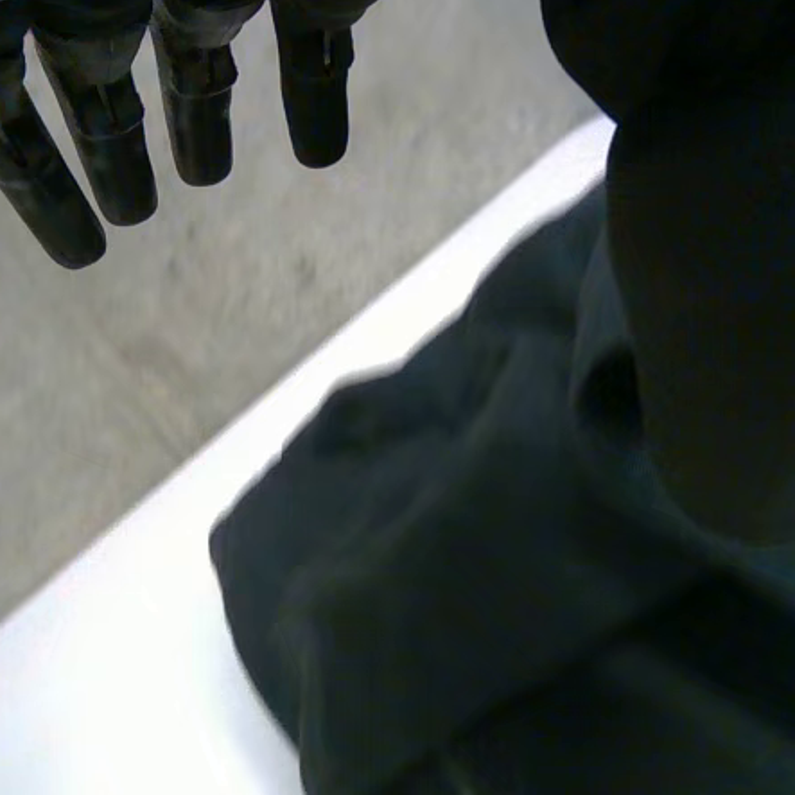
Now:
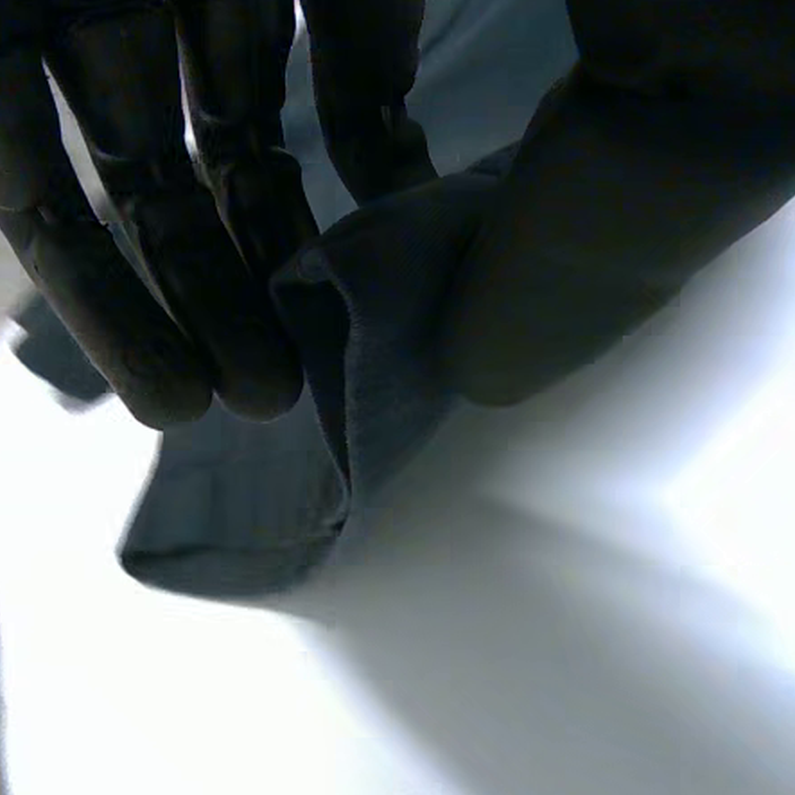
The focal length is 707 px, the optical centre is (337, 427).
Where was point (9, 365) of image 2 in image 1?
[95, 583]
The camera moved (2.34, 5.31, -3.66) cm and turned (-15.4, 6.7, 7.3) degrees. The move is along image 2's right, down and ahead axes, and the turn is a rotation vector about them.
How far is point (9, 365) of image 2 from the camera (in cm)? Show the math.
Same point in image 1: (95, 583)
Lens distortion: small
Without the rotation = (95, 583) rotated by (15.4, -6.7, -7.3) degrees = (17, 429)
Shift in y = 429 − 365 = 64 px
Pixels from centre = 429 − 427 = 2 px
Depth = (focal length × move down − pixels from centre × move ahead) / shift = (707 × 5.31 − 2 × (-3.66)) / 64 = (3754.17 − (-7.32)) / 64 = 3761.49 / 64 = 58.8 cm
